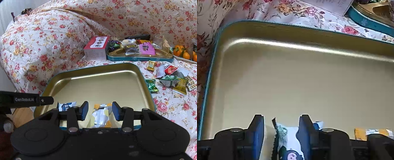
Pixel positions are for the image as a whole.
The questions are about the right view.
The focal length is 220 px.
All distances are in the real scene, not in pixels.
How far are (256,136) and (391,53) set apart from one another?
299mm

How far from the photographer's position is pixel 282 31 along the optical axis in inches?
11.52

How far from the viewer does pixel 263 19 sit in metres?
0.342

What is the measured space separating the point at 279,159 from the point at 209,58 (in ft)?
0.484

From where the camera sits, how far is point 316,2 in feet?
1.255

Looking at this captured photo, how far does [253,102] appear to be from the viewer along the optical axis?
0.801 feet

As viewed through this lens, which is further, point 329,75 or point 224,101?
point 329,75

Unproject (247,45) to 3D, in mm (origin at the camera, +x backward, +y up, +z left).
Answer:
(-288, 46, 64)

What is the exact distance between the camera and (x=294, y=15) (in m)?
0.357

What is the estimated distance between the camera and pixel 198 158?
0.087 m

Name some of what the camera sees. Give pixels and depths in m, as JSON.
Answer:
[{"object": "gold tin tray", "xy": [309, 31], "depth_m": 0.297}, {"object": "blue-and-white snack packet", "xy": [287, 151], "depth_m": 0.196}]

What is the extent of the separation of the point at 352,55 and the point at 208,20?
0.215 meters

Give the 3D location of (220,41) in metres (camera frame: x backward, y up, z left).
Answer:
(-0.254, 0.046, 0.090)

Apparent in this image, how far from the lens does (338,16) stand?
0.393 meters

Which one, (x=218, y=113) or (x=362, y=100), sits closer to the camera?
(x=218, y=113)

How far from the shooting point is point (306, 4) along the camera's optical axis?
1.254 feet

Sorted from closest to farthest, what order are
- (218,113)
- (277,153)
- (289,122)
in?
(277,153), (218,113), (289,122)

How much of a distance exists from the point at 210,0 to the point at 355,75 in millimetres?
215
